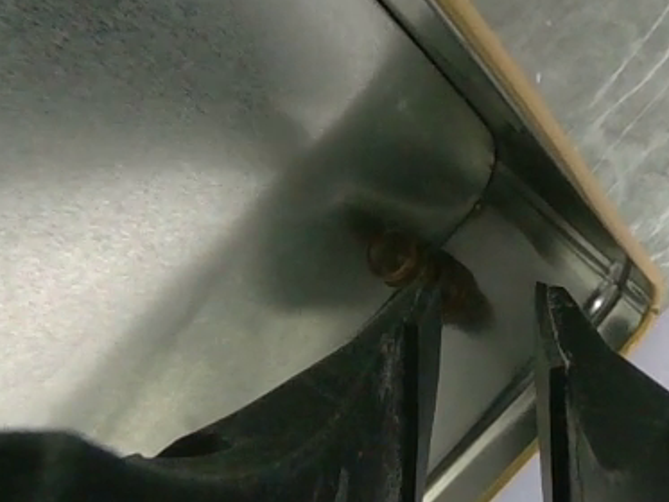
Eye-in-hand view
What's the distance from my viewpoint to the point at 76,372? Somewhere near 15.5cm.
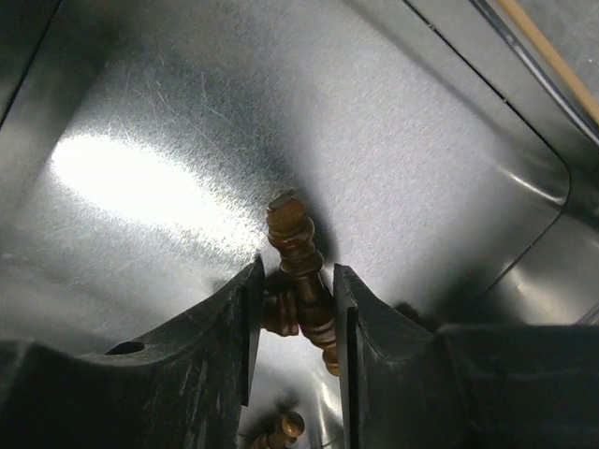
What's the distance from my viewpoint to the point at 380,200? Somewhere near 14.9cm.
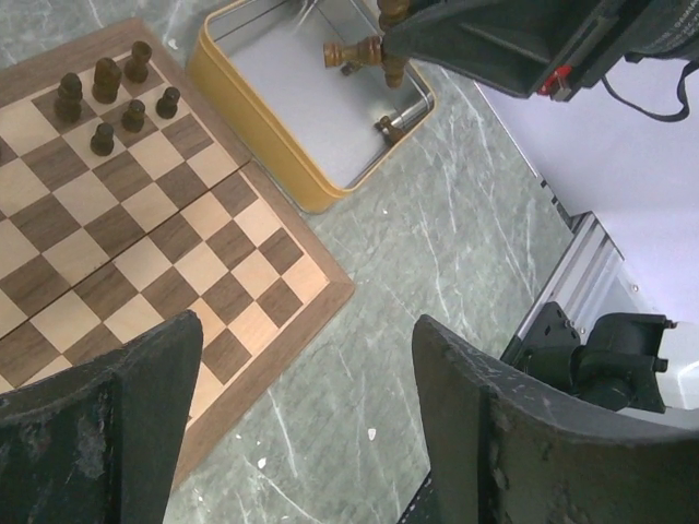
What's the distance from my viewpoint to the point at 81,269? Somewhere near 30.1cm.
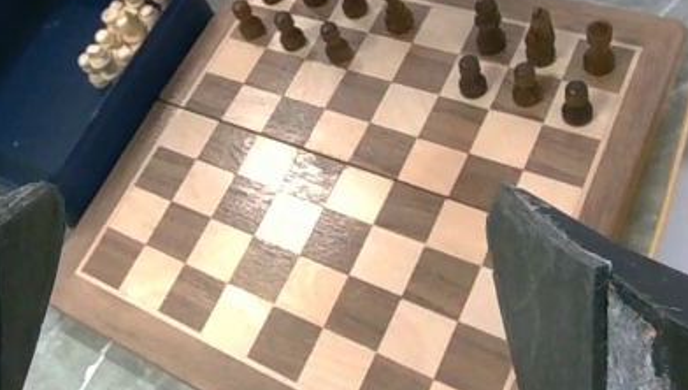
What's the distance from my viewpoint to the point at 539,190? Somewhere near 39.8cm.
